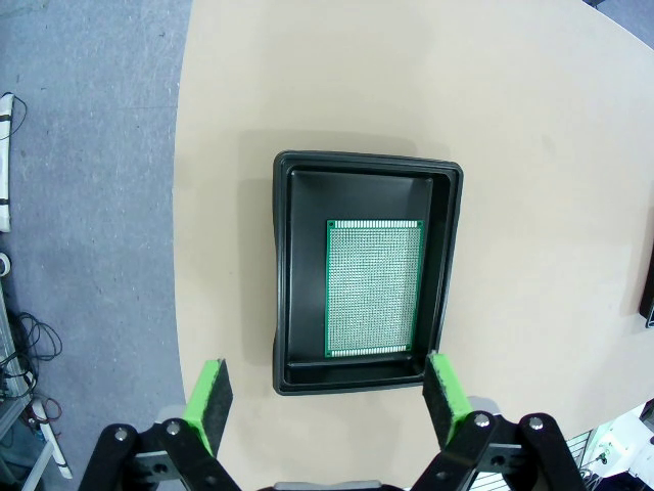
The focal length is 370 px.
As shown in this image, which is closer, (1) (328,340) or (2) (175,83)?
(1) (328,340)

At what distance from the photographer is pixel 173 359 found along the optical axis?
1221 mm

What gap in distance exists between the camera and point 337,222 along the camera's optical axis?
281 millimetres

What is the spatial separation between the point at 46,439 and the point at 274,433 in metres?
1.708

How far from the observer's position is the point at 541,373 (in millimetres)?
375

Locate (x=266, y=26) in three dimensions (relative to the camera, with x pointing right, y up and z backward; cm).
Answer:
(-4.6, 16.8, -23.8)

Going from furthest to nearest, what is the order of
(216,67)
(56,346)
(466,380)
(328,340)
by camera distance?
(56,346)
(466,380)
(328,340)
(216,67)

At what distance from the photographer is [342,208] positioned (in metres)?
0.278

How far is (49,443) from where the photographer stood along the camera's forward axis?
3.945 feet

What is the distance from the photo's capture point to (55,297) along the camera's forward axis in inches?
42.63

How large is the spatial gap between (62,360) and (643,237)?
1721 millimetres

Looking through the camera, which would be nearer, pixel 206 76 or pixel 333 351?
pixel 206 76

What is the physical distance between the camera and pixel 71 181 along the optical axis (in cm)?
100.7

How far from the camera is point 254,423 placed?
1.042 ft

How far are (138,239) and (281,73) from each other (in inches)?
40.83

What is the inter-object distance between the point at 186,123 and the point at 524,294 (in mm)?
347

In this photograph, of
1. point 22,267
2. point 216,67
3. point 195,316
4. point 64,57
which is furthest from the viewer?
point 22,267

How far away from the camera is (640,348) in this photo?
42.5 cm

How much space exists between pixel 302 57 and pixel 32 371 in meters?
1.621

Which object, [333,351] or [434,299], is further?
[333,351]

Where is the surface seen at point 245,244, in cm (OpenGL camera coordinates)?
(-6.2, 0.4, -27.6)

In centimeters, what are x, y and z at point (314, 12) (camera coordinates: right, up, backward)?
(-1.0, 18.1, -24.1)

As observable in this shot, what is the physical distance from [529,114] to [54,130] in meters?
1.317
